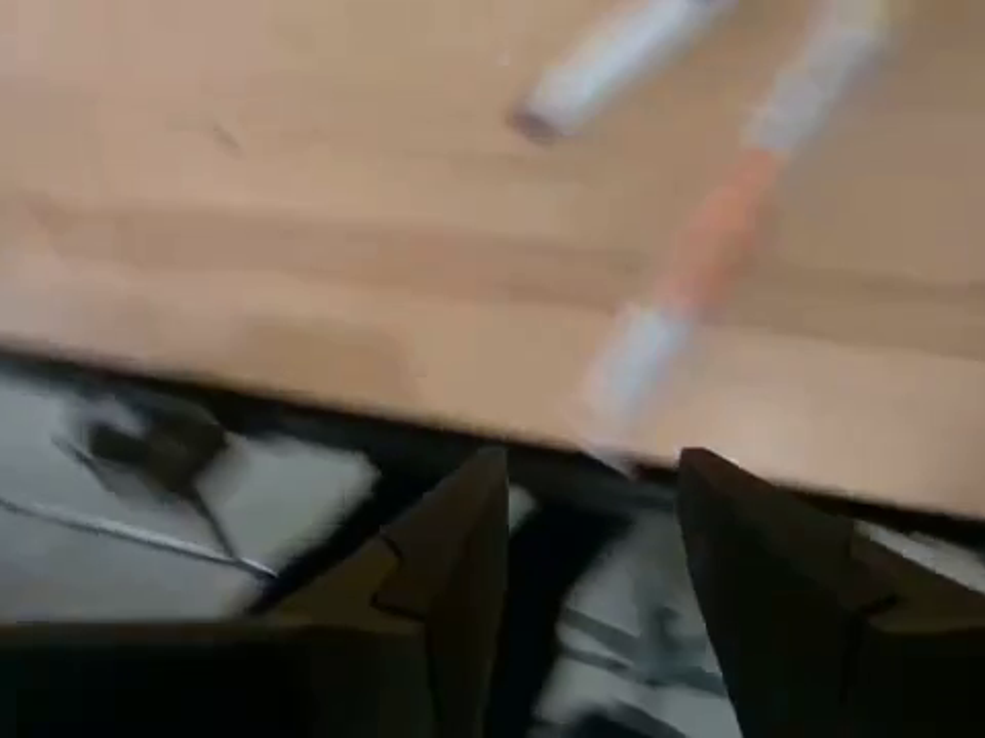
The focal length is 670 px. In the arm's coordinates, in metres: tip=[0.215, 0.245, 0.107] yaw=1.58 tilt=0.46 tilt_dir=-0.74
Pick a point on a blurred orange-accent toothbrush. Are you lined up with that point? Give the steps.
Blurred orange-accent toothbrush: at (717, 236)
Where the gripper would land: (705, 186)
Offset right in the picture ≈ 0.006 m
Offset up in the picture ≈ -0.015 m
Picture right, in the arm's axes = (cos(yaw), sin(yaw)) = (cos(1.58), sin(1.58)) = (-0.009, 1.000)
Picture up, in the arm's axes = (-sin(yaw), cos(yaw)) = (-1.000, -0.009)
Move = offset right · picture right + offset up · picture up = 0.006 · (-0.009, 1.000) + (-0.015) · (-1.000, -0.009) = (0.015, 0.006) m
Target = tip + move = (0.215, 0.245) + (0.015, 0.006) = (0.230, 0.251) m
Length of the move = √(0.015² + 0.006²) = 0.016 m
Lined up (within 0.02 m)? 0.016 < 0.02, so yes
